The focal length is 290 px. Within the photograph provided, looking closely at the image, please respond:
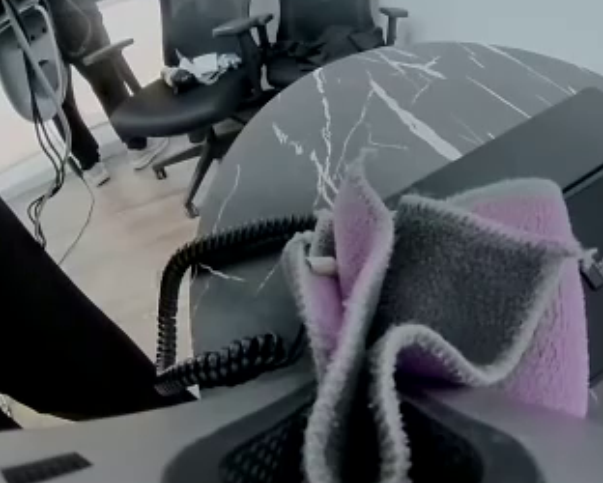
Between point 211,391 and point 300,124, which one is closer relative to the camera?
point 211,391

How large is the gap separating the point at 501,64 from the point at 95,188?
1990mm

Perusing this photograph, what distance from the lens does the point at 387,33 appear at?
1108 mm

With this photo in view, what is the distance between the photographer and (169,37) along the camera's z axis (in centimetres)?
119.3

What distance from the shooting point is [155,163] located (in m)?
1.498

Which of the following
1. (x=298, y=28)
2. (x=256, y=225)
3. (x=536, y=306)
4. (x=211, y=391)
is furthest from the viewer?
(x=298, y=28)

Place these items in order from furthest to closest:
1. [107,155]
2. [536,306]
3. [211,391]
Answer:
[107,155], [211,391], [536,306]

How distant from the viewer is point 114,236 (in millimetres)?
1336

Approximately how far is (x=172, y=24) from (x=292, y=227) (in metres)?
1.518

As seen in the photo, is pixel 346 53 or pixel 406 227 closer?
pixel 406 227

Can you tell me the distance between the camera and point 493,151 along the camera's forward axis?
128 mm

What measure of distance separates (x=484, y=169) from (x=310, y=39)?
4.935ft

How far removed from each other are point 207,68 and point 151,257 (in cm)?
83.7

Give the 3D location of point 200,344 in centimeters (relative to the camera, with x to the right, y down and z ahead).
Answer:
(-6.0, 5.9, 16.5)

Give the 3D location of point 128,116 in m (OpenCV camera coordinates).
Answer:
(-0.675, -0.463, 1.021)

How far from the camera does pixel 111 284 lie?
3.826ft

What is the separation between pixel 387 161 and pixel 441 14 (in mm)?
1112

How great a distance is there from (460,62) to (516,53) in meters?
0.178

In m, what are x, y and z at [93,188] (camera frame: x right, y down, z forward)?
(-1.252, -0.303, 1.609)

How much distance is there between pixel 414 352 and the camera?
0.079 m

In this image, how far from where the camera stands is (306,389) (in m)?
0.087

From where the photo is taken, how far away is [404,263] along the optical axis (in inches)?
3.80

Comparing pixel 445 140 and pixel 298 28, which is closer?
pixel 445 140
